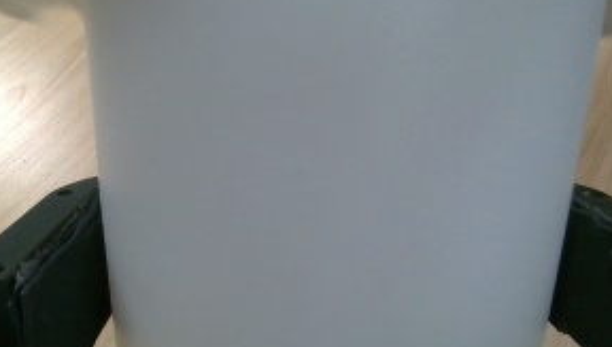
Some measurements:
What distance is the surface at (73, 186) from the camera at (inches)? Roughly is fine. Approx. 3in
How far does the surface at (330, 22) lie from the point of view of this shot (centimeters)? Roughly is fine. Approx. 5cm
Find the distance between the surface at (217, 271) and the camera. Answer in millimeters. Approx. 61mm
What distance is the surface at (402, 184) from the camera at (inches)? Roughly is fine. Approx. 2in
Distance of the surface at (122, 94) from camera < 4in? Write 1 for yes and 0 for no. 1
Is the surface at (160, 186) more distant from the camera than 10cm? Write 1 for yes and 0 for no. 0
